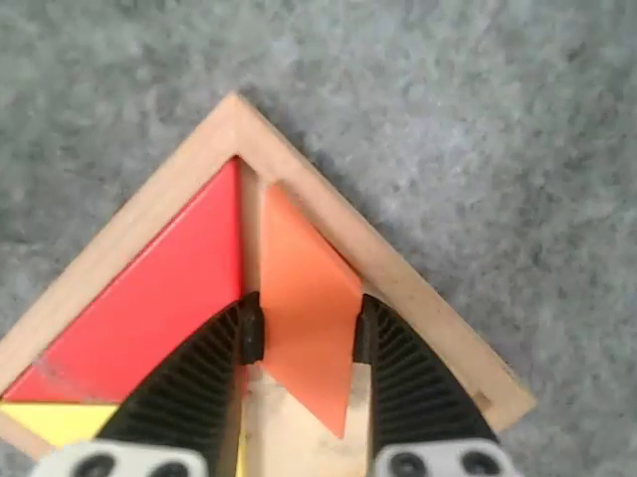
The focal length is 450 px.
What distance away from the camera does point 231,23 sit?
0.354 ft

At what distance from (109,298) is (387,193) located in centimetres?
8.0

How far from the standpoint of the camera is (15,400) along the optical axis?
129 millimetres

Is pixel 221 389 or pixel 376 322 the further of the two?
pixel 376 322

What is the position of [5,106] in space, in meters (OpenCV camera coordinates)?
(-0.080, -0.033, 0.111)

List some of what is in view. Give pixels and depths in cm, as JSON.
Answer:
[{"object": "orange parallelogram", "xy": [299, 268], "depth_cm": 11.3}]

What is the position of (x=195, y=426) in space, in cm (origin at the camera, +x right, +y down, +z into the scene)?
(-2.4, 3.4, 8.2)

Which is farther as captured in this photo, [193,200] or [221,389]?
[193,200]

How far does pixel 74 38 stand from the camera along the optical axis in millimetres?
107

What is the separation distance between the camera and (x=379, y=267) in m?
0.121

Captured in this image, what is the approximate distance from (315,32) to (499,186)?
0.208 ft

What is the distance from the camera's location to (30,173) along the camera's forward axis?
0.117 m

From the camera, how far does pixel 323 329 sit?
12.0 centimetres

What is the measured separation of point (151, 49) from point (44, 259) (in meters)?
0.065

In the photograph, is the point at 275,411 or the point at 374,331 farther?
the point at 275,411

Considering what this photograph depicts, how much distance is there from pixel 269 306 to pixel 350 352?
0.084 ft

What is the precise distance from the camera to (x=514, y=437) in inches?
5.99

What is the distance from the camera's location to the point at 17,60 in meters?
0.108
